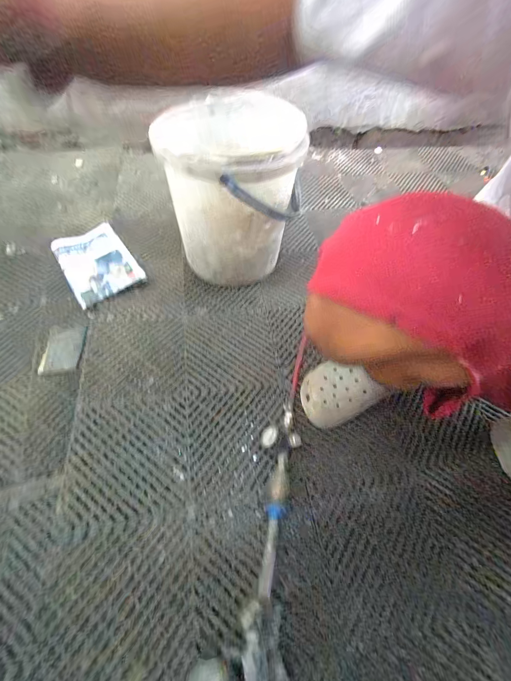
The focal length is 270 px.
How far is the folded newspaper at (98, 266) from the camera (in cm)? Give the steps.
Endpoints: (56, 239), (91, 308)
True size ≈ 20.5 cm
Size in the image = √((91 - 56)² + (308 - 239)²) = 77 px
Distance = focal length × true size / size in the image = 270 × 20.5 / 77 = 71.9 cm
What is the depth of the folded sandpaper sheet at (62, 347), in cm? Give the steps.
Endpoints: (37, 374), (86, 327)
True size ≈ 14.8 cm
Size in the image = √((86 - 37)² + (374 - 327)²) = 68 px
Distance = focal length × true size / size in the image = 270 × 14.8 / 68 = 58.8 cm
